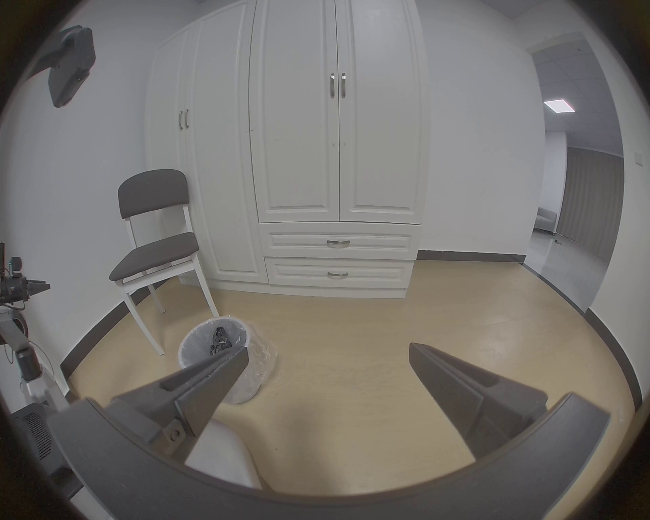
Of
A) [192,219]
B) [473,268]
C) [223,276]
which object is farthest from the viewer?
[473,268]

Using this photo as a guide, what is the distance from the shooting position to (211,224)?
86.8 centimetres

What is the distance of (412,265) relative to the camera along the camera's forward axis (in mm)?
859

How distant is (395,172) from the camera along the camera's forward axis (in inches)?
26.80

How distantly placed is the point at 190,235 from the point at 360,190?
846 millimetres

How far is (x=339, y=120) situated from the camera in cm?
60.8

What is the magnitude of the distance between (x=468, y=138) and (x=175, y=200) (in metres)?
1.992

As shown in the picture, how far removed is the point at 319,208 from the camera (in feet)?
2.581

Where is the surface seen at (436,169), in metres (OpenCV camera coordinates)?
(0.838, -0.681, 1.090)

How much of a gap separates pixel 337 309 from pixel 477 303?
0.888 meters

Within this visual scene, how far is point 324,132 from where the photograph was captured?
63.6cm

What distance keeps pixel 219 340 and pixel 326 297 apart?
0.629 m

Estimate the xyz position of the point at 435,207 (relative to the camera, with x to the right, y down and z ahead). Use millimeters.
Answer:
(871, -419, 1219)

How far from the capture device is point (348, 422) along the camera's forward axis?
423 millimetres

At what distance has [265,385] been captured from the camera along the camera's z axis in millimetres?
538

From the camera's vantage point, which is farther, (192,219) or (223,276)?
(223,276)

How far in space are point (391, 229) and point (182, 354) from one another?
0.926m

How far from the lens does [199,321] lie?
805 millimetres

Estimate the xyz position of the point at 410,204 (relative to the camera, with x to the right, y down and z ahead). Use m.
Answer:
(0.390, -0.254, 0.733)

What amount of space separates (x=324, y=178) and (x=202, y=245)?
31.96 inches

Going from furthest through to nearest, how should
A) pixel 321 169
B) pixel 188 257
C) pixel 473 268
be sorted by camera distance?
pixel 473 268 → pixel 321 169 → pixel 188 257

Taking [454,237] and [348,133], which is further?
[454,237]

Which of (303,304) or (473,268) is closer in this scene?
(303,304)
